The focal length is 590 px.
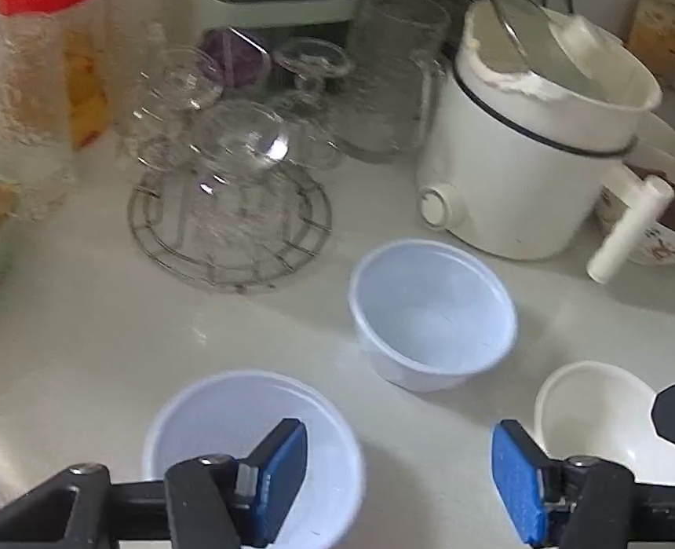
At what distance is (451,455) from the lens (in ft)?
1.227

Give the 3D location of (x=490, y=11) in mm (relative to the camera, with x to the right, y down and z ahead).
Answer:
(118, -212, 428)

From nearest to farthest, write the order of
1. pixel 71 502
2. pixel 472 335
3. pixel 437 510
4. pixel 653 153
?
1. pixel 71 502
2. pixel 437 510
3. pixel 472 335
4. pixel 653 153

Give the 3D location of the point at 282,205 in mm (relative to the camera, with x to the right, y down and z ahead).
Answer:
(-37, -46, 393)

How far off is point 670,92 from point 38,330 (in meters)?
1.021

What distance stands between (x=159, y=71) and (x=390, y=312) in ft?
0.814

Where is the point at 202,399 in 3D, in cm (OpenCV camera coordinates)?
(-7.9, 7.1, 32.8)

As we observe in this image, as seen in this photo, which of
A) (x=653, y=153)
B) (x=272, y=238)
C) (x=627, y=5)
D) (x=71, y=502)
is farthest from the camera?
(x=627, y=5)

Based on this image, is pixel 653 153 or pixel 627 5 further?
pixel 627 5

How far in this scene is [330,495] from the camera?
1.025ft

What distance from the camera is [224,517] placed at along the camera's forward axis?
3.28 inches

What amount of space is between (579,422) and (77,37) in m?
0.511

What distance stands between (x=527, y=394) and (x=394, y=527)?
5.89 inches

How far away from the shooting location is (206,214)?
1.266 feet

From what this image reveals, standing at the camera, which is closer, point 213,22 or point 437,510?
point 437,510

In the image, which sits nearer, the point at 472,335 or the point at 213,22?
the point at 472,335

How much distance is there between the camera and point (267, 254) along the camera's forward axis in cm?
46.1

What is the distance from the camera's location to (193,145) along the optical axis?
1.116 ft

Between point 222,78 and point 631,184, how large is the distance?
0.324 m

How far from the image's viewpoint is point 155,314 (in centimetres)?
41.0

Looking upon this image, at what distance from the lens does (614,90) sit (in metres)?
0.454

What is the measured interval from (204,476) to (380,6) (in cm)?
48.4

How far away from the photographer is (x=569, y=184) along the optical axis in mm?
438
